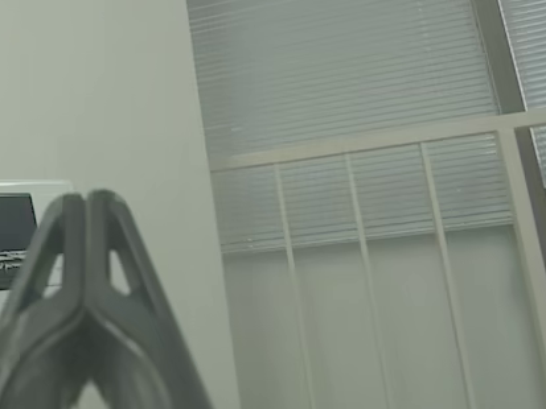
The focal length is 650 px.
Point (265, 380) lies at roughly 1.84 m from the camera.
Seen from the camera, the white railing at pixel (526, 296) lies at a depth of 1.83 m.
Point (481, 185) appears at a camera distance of 1.82 m.
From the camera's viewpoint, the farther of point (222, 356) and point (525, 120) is point (525, 120).
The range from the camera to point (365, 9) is 1.82 m.
